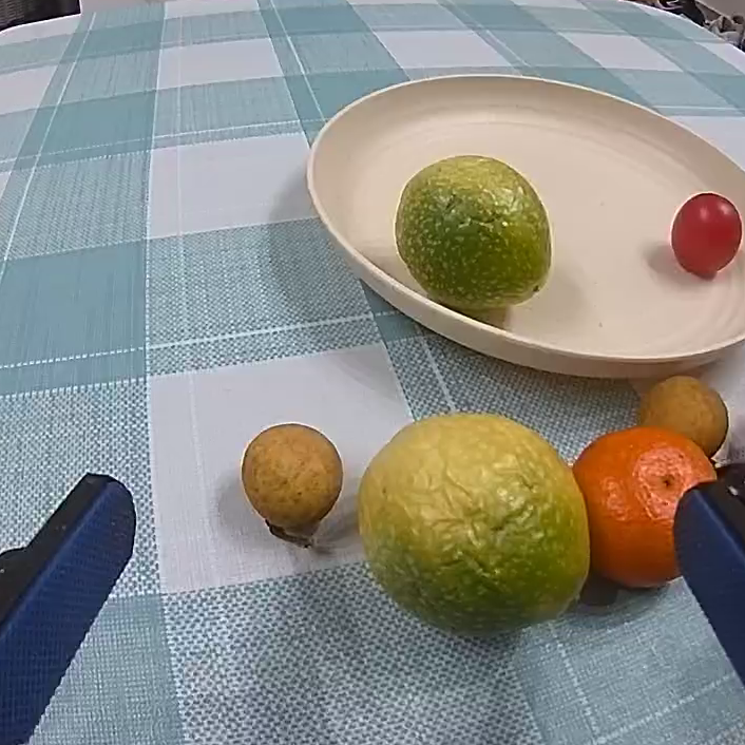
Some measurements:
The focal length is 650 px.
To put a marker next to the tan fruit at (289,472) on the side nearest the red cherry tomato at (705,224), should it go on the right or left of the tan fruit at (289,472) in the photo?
right
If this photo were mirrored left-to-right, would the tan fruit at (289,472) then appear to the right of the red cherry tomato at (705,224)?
yes
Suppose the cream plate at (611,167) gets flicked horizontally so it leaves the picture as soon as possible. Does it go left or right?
right
